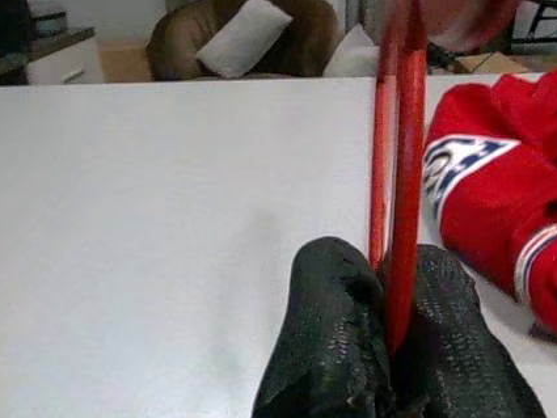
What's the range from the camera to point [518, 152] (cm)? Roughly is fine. Seen from the camera, point [518, 152] lies at a depth of 37 cm.
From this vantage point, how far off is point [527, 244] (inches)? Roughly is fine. The depth of point [527, 244] is 11 in.
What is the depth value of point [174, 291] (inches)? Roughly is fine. Point [174, 291] has a depth from the camera of 13 in.
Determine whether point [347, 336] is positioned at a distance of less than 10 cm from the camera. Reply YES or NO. YES
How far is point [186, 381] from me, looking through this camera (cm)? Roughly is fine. In this image, the depth of point [186, 381] is roughly 25 cm.
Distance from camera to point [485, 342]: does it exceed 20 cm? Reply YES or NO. NO
